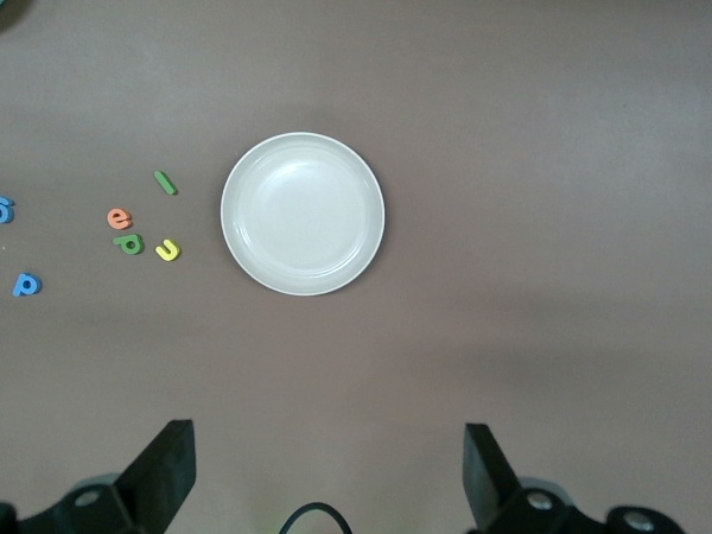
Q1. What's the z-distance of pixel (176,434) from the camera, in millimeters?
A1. 137

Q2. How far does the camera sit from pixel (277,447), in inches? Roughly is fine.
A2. 25

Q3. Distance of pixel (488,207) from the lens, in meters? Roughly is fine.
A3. 0.58

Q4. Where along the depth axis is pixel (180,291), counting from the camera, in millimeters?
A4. 605

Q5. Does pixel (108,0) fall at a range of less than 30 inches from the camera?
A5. yes

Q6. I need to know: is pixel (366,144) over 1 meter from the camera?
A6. no

